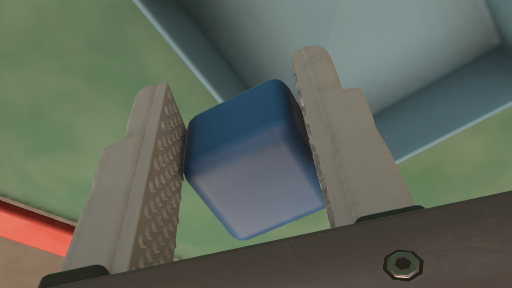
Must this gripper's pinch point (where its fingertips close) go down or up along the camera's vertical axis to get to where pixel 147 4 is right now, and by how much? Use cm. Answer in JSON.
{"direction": "up", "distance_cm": 5.2}

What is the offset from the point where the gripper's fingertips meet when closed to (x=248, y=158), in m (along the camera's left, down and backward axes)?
(-0.004, 0.019, 0.023)

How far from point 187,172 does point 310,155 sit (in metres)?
0.034

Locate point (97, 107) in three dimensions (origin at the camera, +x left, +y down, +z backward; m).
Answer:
(0.108, -0.025, -0.334)

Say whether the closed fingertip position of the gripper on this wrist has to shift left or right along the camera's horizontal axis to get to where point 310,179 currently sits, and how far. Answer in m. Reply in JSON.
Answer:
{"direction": "right", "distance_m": 0.021}

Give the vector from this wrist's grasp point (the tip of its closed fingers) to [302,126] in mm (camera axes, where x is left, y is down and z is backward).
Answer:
(-19, 11, 15)

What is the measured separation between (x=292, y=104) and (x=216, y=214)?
0.039 metres

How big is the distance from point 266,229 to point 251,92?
0.041m

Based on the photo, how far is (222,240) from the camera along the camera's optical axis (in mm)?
414

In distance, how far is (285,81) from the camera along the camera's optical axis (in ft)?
1.065

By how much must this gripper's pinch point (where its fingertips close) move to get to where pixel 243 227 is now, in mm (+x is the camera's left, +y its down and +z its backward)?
(-2, 40, 8)

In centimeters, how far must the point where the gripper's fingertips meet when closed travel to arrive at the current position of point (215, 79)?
12.2

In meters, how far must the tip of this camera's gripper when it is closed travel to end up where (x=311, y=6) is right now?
0.164

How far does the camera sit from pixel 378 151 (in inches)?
3.80

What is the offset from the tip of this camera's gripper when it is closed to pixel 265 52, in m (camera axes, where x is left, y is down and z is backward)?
(-0.012, -0.043, -0.160)

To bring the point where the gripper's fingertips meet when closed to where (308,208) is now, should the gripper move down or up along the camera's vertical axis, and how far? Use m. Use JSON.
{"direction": "down", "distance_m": 0.034}

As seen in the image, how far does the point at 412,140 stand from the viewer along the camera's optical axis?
30.1 cm

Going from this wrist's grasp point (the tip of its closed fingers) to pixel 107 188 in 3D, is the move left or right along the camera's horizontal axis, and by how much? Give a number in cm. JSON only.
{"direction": "left", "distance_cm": 2.7}

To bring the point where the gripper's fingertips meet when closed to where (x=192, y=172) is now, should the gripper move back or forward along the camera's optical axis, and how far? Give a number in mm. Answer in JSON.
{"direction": "back", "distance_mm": 20}

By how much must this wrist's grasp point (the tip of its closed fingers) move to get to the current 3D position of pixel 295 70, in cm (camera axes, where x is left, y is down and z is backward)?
(-1.7, -0.5, 1.7)
